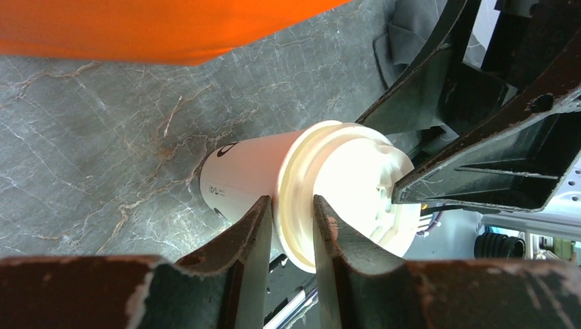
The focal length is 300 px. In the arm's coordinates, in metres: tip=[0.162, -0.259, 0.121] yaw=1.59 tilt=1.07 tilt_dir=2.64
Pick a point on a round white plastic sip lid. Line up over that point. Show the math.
Round white plastic sip lid: pixel (345, 166)
Where the gripper would land: (290, 202)
Offset right in the image ≈ 0.027 m
Offset up in the image ≈ 0.018 m
Image right, in the arm's axes = (cos(yaw), sin(yaw)) = (cos(1.59), sin(1.59)) = (-0.019, 1.000)
Image up, in the arm's axes = (-sin(yaw), cos(yaw)) = (-1.000, -0.019)
Move = offset right × image right + offset up × image up = 0.027 × (-0.019, 1.000) + 0.018 × (-1.000, -0.019) = (-0.019, 0.027) m
Goal = tip + move = (0.162, -0.259) + (-0.019, 0.027) = (0.143, -0.232) m
Length of the move = √((-0.019)² + 0.027²) = 0.033 m
Lined up to begin with (within 0.02 m)? 0.033 ≥ 0.02, so no
